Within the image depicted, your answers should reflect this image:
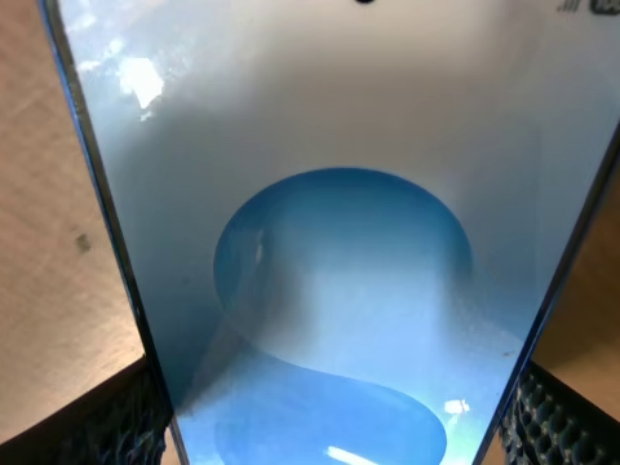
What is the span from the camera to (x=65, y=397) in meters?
0.114

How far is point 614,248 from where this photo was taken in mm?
74

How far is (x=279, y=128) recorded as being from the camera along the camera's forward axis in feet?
0.204

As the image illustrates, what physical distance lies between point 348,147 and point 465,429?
6.8 cm

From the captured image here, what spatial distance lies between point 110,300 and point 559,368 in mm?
102

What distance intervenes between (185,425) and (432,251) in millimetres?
64

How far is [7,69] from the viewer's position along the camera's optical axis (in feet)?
0.219

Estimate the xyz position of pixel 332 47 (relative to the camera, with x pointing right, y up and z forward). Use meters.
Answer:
(0.003, 0.025, 0.056)

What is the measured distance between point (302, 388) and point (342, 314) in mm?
20

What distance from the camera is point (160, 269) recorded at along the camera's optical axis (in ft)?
0.243

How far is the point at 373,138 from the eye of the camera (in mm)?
62

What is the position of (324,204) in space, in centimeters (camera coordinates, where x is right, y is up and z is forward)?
(0.3, 0.4, 6.8)

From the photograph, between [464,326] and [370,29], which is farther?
[464,326]

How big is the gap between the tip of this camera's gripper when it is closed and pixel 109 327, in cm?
5.2

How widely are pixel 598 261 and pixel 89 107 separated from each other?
3.57 inches

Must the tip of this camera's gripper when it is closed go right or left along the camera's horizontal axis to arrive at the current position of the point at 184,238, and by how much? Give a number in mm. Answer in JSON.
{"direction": "left", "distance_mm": 27}

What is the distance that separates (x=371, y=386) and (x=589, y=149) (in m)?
0.059

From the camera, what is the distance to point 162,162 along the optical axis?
0.066m

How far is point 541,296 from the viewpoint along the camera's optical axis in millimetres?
73

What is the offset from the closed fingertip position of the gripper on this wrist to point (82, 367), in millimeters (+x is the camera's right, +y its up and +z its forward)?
(-62, 1, 11)

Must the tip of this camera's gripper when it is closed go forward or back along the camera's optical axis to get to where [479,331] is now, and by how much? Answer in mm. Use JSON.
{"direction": "back", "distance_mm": 18}

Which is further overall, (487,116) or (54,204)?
(54,204)

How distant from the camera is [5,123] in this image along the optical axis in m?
0.072

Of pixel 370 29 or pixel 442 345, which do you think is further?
pixel 442 345

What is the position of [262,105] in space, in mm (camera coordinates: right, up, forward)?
(-7, 18, 61)
